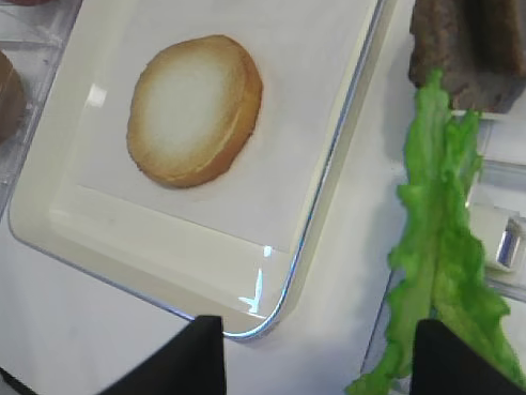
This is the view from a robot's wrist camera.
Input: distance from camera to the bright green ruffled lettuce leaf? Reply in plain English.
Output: The camera is 15.2 cm from the bright green ruffled lettuce leaf.
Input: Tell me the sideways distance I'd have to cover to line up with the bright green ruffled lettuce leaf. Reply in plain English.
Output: 3.3 cm to the right, more or less.
